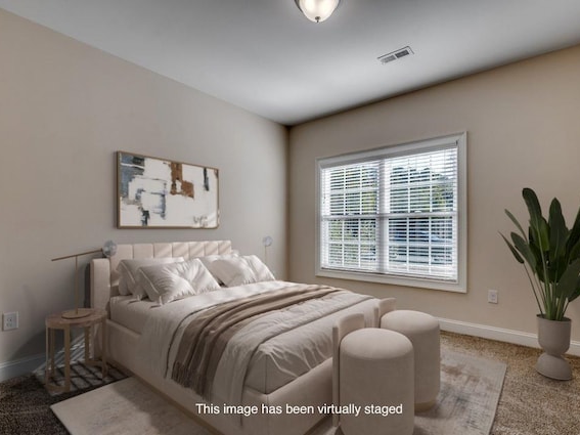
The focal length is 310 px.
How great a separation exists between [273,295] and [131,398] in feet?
4.06

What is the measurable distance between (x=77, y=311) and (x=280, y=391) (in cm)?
189

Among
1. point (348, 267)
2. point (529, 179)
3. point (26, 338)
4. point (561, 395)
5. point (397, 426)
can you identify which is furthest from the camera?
point (348, 267)

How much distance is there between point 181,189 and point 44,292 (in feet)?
5.23

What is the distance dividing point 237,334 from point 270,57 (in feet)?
8.60

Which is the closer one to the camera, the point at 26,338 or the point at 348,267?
the point at 26,338

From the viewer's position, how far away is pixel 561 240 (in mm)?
2378

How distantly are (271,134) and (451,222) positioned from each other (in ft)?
9.52

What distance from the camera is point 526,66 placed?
3.08m

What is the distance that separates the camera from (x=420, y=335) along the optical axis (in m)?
1.99

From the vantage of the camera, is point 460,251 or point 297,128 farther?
point 297,128

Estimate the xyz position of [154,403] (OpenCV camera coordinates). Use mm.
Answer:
(-934, 1292, 2176)

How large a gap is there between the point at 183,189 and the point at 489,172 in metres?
3.44

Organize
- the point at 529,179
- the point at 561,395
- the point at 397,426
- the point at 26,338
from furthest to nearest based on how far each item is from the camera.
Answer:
the point at 529,179, the point at 26,338, the point at 561,395, the point at 397,426

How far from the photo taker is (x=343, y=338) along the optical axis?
72.0 inches

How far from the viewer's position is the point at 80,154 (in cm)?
291

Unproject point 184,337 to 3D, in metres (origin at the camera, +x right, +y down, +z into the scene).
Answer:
(-0.69, 0.78, 2.05)

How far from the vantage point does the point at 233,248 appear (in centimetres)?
431

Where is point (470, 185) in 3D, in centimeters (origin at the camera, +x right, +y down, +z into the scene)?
(202, -36, 342)

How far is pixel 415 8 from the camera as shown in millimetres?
2368

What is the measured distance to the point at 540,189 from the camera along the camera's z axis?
9.88 ft

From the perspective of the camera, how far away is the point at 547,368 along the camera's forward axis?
242cm

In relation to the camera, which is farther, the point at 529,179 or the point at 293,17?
the point at 529,179
